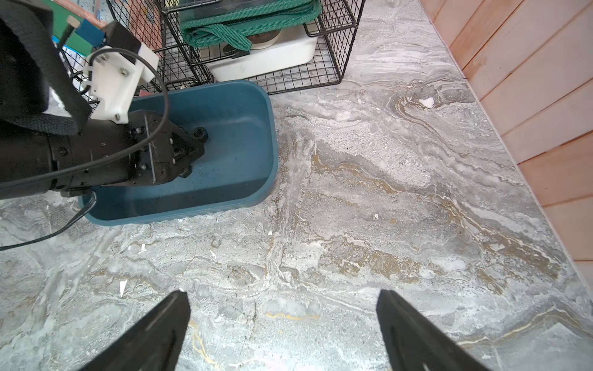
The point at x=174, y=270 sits 280 millimeters from the camera.
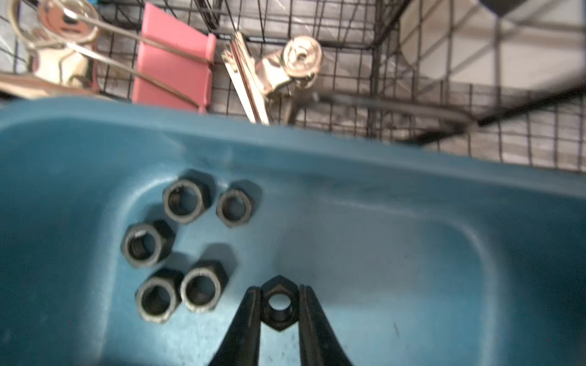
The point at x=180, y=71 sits 102 millimeters from the camera.
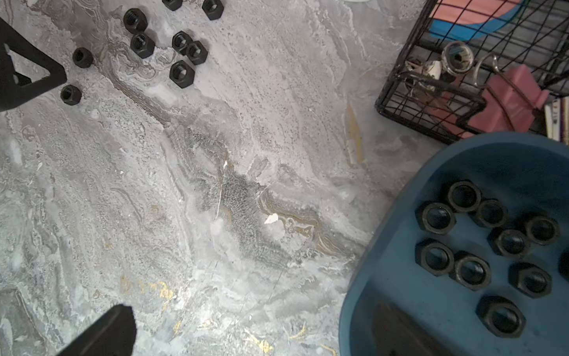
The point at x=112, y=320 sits 78 millimeters from the camera.
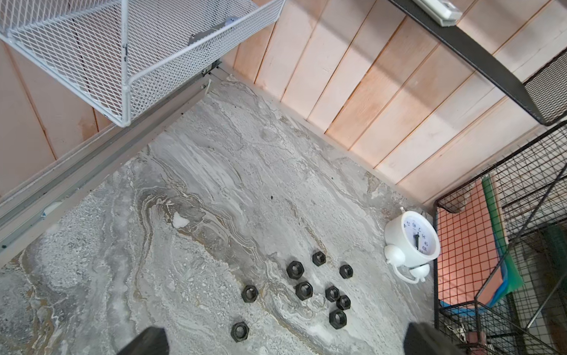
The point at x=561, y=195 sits 461 millimeters from the camera.
